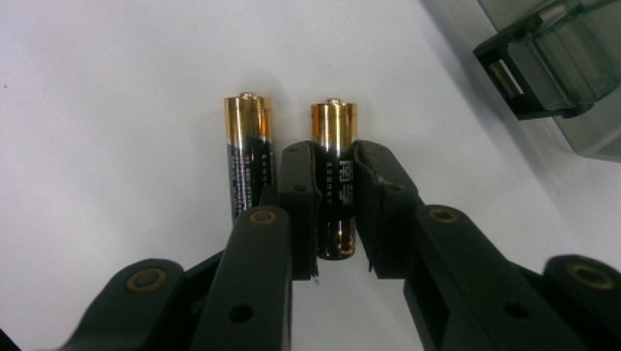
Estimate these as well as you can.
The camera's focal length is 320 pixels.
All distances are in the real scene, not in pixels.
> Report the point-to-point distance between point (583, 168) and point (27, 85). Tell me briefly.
Point (583, 168) and point (27, 85) sit about 0.189 m from each other.
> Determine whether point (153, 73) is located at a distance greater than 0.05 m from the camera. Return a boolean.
True
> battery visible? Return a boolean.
True
